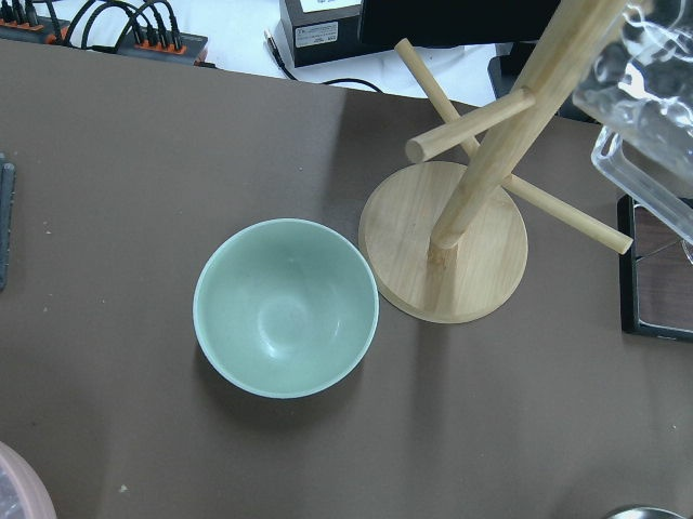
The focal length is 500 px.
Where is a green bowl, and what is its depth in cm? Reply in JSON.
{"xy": [285, 305], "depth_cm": 41.3}
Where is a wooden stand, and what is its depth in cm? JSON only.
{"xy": [446, 254], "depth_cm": 43.2}
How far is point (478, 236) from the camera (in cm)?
44.0
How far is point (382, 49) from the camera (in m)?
0.630
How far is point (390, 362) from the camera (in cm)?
41.1
